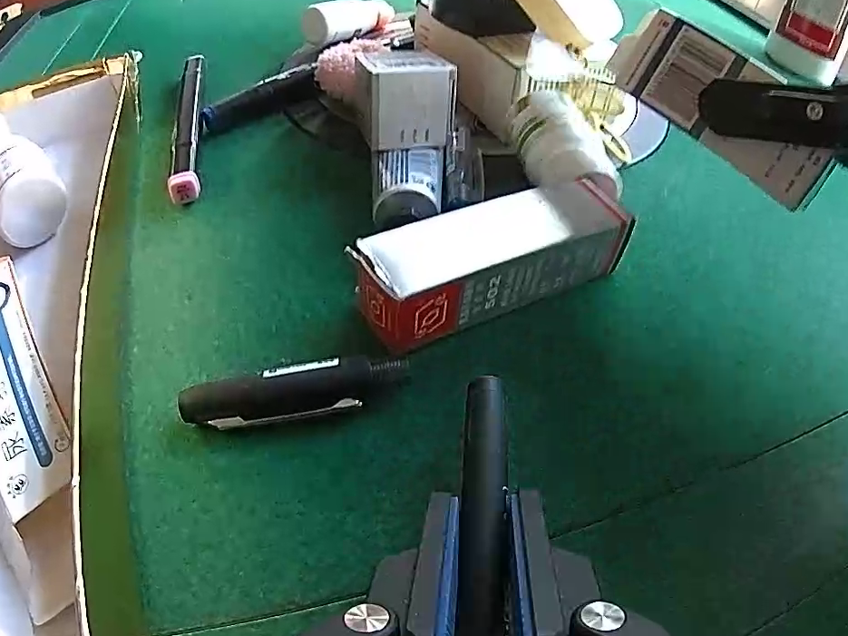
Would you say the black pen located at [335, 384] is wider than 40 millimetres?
no
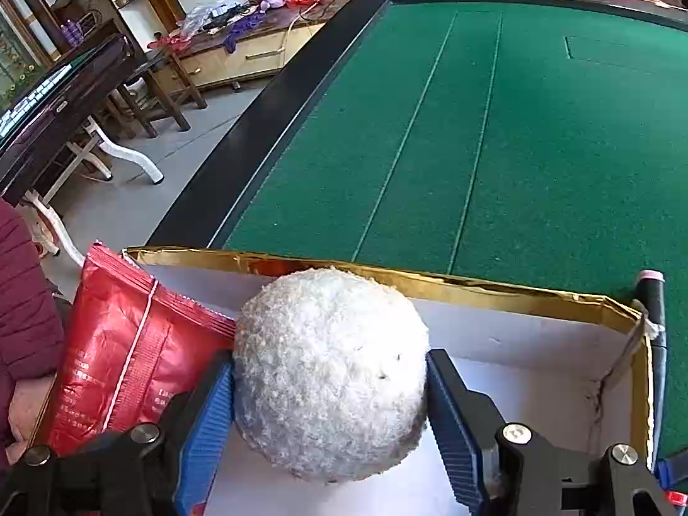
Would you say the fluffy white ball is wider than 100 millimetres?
no
